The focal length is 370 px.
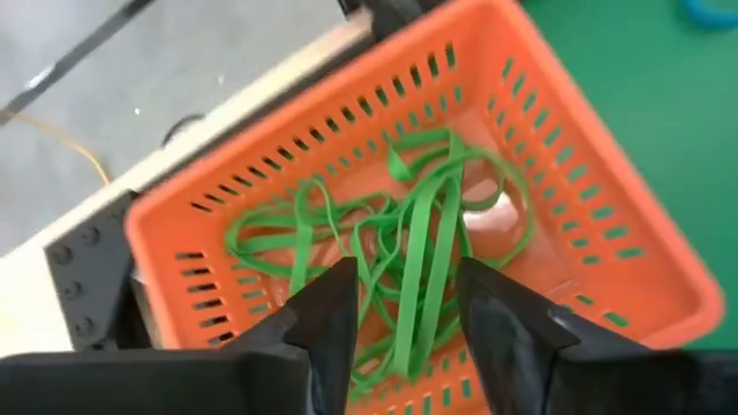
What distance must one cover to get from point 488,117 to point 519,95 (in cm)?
2.6

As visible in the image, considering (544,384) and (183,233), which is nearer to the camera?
(544,384)

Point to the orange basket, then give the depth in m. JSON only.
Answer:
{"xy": [577, 197], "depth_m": 0.121}

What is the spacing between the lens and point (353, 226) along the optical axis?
0.527 feet

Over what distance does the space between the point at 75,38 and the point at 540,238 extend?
1.96 meters

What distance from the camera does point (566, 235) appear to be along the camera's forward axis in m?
0.14

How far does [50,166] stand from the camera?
1408 millimetres

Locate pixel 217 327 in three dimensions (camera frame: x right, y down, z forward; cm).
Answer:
(-6.0, 4.6, 14.5)

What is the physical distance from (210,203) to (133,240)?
0.03 metres

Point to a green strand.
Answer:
(426, 302)

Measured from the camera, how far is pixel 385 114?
5.54 inches

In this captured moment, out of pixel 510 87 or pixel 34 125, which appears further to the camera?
pixel 34 125

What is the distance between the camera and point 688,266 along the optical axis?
0.296 ft

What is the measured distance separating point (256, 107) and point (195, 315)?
9.8cm

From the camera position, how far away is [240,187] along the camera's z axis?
15.0 cm

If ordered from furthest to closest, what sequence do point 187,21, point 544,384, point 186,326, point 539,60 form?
point 187,21, point 186,326, point 539,60, point 544,384

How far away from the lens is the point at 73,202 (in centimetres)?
134.2

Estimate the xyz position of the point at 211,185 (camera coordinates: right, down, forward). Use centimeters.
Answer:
(-6.1, -1.0, 14.2)

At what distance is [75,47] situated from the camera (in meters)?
1.47
